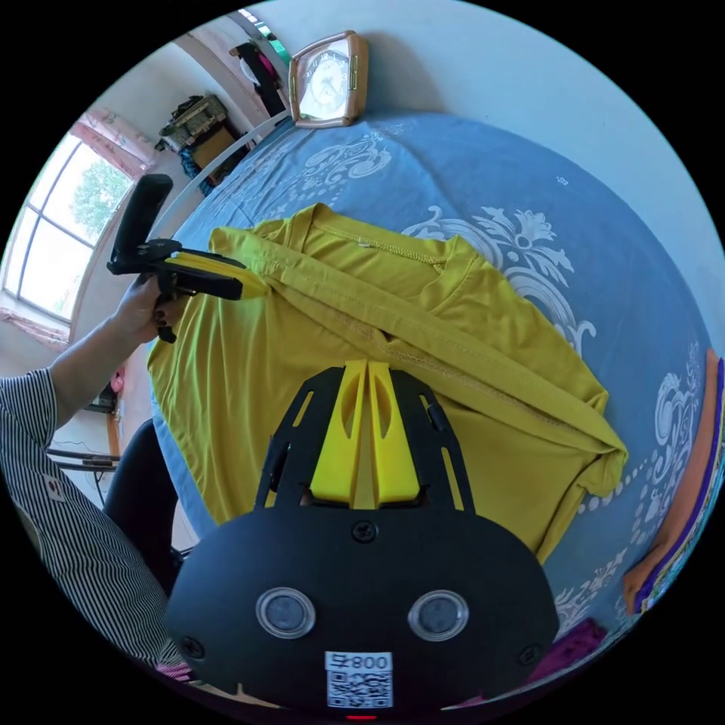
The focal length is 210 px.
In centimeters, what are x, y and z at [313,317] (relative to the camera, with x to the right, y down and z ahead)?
(-8.6, -8.6, 33.2)

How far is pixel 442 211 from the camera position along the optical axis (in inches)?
12.36

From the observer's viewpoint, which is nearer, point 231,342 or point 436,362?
point 436,362

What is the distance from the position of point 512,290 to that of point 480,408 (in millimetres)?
169

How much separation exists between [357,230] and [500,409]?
382mm

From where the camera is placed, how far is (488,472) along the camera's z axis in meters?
0.217

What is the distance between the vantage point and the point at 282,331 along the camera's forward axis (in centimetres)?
34.9

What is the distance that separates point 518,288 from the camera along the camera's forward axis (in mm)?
258

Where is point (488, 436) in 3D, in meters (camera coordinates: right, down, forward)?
(0.149, 0.081, 0.229)

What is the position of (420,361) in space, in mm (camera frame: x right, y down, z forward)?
(69, -12, 266)

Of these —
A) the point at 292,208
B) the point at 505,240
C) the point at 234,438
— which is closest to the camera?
the point at 505,240

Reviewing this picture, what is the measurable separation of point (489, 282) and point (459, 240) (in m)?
0.082

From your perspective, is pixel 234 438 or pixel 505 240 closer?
pixel 505 240

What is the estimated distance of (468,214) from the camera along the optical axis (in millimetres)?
298

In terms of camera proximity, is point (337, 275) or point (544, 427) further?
point (337, 275)

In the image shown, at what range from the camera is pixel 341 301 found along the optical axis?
0.312 m

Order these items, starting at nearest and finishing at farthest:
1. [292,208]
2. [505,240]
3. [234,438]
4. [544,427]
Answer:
[544,427], [505,240], [234,438], [292,208]

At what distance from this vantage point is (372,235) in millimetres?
343

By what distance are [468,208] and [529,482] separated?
17.67 inches

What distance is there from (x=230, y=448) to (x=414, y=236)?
50.6cm

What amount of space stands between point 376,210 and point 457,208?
6.28 inches

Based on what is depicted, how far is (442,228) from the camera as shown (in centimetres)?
30.9

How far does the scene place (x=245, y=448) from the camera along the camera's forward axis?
326 millimetres
